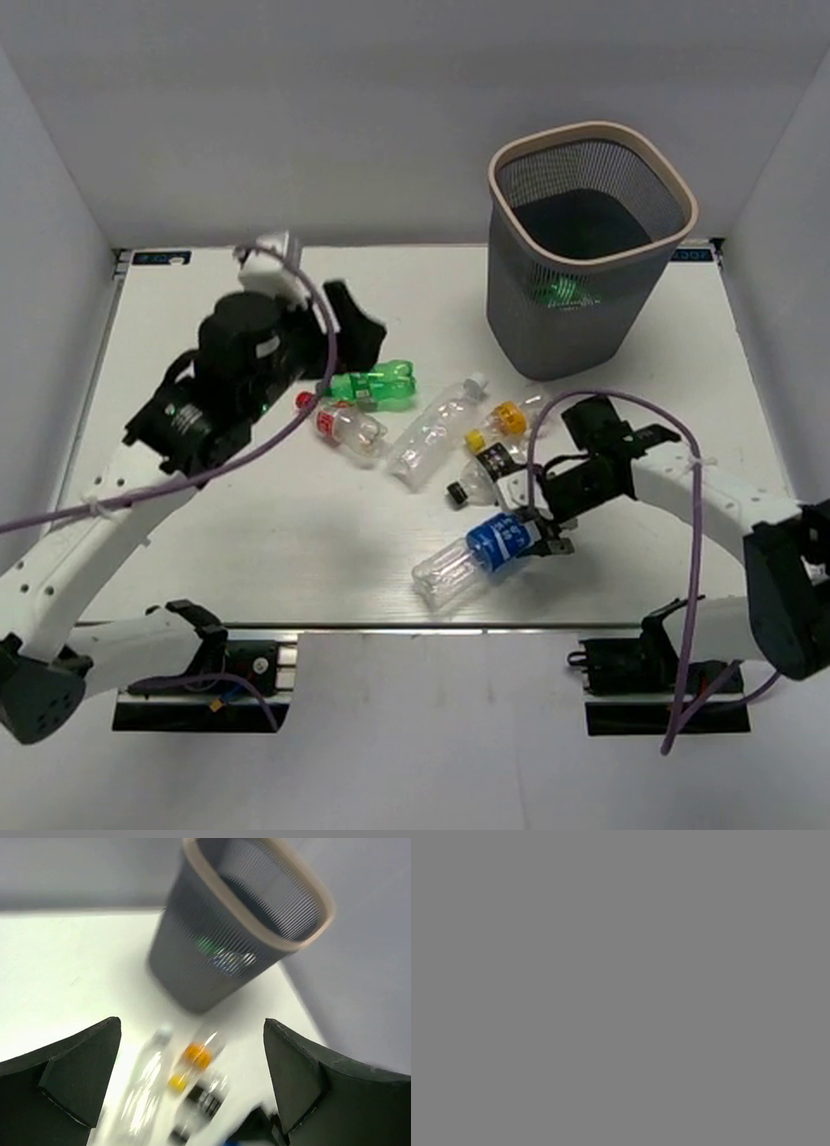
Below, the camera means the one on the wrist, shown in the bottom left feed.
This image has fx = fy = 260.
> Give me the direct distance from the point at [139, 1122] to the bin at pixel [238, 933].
35.4 centimeters
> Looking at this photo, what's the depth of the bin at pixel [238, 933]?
36.5 centimeters
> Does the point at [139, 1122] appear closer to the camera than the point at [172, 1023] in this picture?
Yes
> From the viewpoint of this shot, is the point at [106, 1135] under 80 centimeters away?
Yes
